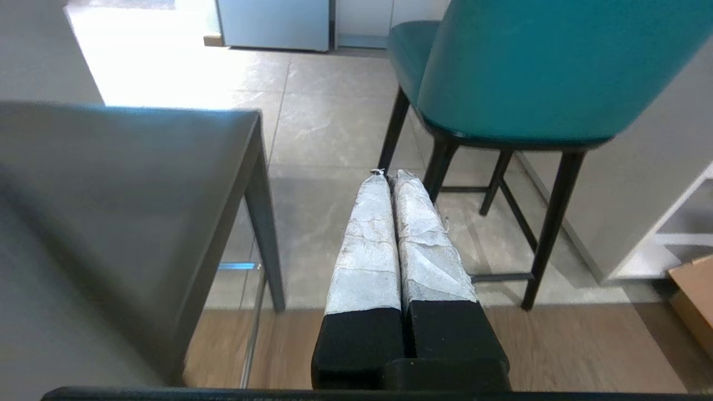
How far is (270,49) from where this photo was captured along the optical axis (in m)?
2.178

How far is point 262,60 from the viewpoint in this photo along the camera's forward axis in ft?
6.752

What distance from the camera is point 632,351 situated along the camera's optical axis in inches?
36.70

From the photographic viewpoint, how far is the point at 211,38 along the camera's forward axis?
85.06 inches

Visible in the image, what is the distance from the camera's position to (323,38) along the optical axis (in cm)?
215.9

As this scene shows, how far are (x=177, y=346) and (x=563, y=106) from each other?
57.3cm

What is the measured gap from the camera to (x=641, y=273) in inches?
37.99

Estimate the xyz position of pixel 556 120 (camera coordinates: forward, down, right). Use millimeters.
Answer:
(554, -130, 307)

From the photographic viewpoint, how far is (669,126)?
0.792 meters

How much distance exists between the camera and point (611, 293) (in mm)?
1062

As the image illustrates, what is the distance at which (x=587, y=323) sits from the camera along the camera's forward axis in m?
0.984

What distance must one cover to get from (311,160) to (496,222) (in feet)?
2.371

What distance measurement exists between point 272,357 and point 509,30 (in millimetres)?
815

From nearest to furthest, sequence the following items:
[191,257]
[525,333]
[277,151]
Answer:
1. [191,257]
2. [525,333]
3. [277,151]

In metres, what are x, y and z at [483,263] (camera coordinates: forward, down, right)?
(1.116, 0.181, 0.389)

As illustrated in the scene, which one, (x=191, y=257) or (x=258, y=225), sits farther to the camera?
(x=258, y=225)

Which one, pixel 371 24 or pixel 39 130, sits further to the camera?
pixel 371 24

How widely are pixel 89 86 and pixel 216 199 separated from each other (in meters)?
1.012

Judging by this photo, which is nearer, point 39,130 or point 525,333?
point 39,130

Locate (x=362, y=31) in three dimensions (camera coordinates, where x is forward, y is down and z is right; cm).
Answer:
(222.9, -106.6, 3.4)

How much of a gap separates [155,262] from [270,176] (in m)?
1.023

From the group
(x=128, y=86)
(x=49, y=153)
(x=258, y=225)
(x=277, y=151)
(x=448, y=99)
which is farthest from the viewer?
(x=128, y=86)

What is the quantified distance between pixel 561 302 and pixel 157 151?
1.071m
